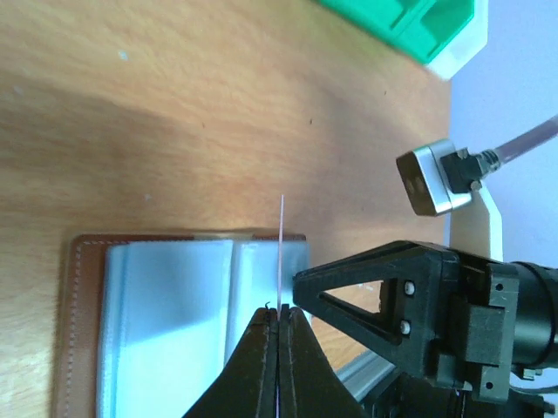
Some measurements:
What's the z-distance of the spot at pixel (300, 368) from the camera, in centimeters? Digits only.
6.2

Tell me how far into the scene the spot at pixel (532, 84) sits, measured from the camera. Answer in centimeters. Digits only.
61.6

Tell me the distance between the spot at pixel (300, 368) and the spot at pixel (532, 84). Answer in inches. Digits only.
30.1

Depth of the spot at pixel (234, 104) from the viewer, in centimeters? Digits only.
19.6

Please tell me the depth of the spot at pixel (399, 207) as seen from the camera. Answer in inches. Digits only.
17.0

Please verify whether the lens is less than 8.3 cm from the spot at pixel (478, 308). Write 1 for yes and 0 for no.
0

